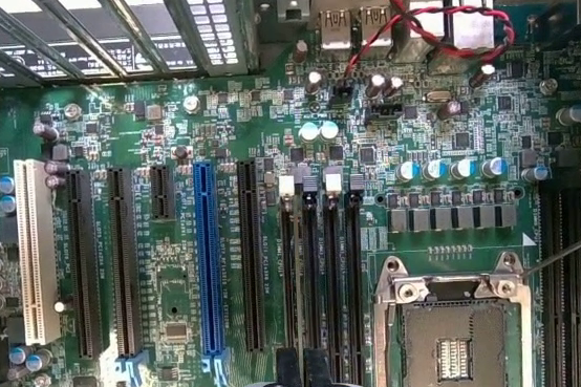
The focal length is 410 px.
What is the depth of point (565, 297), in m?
0.20
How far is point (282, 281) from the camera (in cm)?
20.3
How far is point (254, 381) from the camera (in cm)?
20.5
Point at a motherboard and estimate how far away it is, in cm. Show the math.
Position in the image: (190, 228)
Edges: (3, 255), (540, 230)
Size in the image = √((540 - 3)² + (255 - 230)²) = 538 px
Actual size ≈ 26.6 cm
Distance from the camera = focal length × actual size / size in the image = 410 × 26.6 / 538 = 20.3 cm
